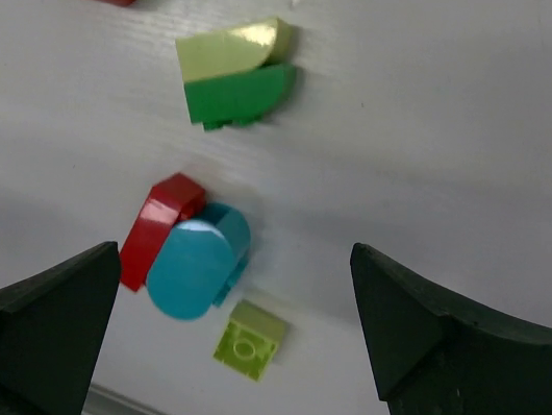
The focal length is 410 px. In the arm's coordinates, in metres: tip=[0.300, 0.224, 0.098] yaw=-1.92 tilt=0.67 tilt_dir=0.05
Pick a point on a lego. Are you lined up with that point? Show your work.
Lego: pixel (253, 336)
Where the gripper would land, going straight down: (282, 199)
Gap right in the picture ~ -0.011 m
Gap up in the picture ~ -0.076 m
Picture right, in the arm's axes = (cos(yaw), sin(yaw)) = (cos(-1.92), sin(-1.92)) = (-0.342, -0.940)
Picture up, in the arm's axes = (-sin(yaw), cos(yaw)) = (0.940, -0.342)
Move = gap right * picture right + gap up * picture up = -0.011 * (-0.342, -0.940) + (-0.076) * (0.940, -0.342) = (-0.068, 0.036) m
New position = tip + move = (0.300, 0.224) + (-0.068, 0.036) = (0.232, 0.260) m
Distance to move = sqrt((-0.068)**2 + 0.036**2) = 0.077 m
Lined up (within 0.02 m)? 0.077 >= 0.02, so no
